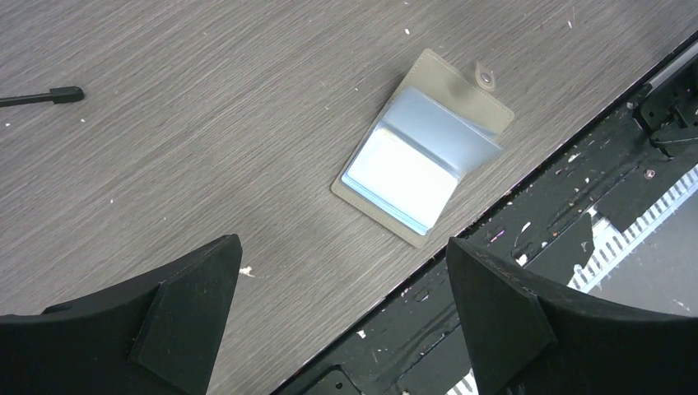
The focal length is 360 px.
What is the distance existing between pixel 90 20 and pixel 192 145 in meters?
0.137

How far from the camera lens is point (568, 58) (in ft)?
1.245

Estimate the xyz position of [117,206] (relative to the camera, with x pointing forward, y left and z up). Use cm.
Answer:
(30.0, 19.7, -0.7)

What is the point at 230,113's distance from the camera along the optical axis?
319mm

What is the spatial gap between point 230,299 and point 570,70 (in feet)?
1.354

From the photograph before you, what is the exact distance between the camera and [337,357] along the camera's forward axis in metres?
0.323

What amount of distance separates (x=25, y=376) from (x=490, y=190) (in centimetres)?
36.0

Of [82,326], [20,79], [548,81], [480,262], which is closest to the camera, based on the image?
[82,326]

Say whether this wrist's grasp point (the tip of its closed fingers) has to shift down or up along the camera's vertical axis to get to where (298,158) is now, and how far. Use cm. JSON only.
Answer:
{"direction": "up", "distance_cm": 5.5}

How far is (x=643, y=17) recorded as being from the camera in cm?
39.8

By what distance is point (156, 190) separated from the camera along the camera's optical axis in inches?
12.05

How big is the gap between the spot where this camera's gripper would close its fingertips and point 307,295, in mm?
190

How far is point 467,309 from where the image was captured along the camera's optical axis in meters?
0.124

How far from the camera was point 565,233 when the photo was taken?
1.199ft

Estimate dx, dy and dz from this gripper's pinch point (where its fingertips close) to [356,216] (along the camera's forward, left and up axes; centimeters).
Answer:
(18.4, -1.1, 0.1)

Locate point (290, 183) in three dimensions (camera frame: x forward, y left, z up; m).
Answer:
(0.325, 0.053, 0.014)

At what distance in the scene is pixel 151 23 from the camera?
312 millimetres

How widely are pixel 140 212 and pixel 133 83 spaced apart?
0.113 metres

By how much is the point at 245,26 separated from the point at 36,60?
17.5cm

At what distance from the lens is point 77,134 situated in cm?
29.8

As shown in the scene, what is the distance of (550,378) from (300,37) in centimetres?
33.3

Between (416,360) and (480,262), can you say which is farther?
(416,360)

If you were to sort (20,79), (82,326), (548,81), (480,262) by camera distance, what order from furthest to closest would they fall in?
1. (548,81)
2. (20,79)
3. (480,262)
4. (82,326)

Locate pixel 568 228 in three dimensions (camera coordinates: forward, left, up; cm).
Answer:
(36.7, -22.8, -3.1)

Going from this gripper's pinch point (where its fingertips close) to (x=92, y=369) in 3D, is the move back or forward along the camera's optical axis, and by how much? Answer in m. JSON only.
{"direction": "back", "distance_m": 0.086}

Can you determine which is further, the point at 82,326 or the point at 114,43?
the point at 114,43

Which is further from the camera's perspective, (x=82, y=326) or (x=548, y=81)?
(x=548, y=81)
